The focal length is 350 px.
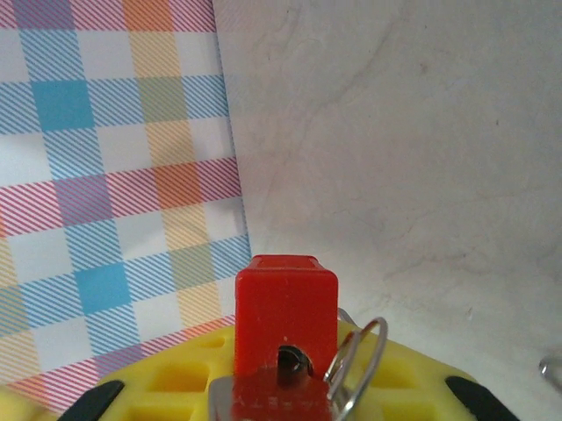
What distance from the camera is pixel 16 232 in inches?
23.64

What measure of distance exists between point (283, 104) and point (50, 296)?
54.4 cm

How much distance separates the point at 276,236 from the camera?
0.582 m

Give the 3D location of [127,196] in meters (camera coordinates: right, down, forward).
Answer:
(-0.291, -0.029, 0.672)

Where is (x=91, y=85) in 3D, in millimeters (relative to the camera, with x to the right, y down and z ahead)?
(-343, -235, 635)

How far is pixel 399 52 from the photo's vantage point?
272 mm

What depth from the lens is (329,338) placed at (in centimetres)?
7.0

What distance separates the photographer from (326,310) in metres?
0.068

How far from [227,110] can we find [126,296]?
0.435 metres

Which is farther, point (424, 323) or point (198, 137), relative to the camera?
point (198, 137)

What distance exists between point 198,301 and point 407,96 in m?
0.612

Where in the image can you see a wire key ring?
(356, 358)

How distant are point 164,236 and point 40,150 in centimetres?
26.7

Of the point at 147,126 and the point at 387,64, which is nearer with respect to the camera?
the point at 387,64

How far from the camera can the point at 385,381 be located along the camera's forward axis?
69 mm

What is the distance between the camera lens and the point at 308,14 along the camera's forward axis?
374mm

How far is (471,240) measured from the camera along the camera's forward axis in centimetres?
24.4

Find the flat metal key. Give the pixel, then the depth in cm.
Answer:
[255, 393], 5.9 cm

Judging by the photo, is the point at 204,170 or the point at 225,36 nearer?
the point at 225,36
